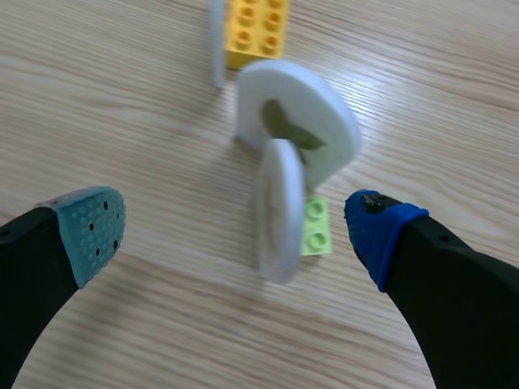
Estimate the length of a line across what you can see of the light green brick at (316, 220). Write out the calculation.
Actual span ≈ 3.3 cm
Opposite edges: (316, 195), (316, 254)
Span in the image = 254 − 195 = 59 px
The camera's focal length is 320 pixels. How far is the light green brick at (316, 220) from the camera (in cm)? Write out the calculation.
Distance from the camera = focal length × actual span ÷ span in the image = 320 × 3.3 ÷ 59 = 17.9 cm
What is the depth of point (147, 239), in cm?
18.8
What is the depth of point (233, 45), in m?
0.18
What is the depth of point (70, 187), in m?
0.19
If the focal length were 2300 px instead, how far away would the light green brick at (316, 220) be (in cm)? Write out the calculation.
Distance from the camera = focal length × actual span ÷ span in the image = 2300 × 3.3 ÷ 59 = 128.6 cm
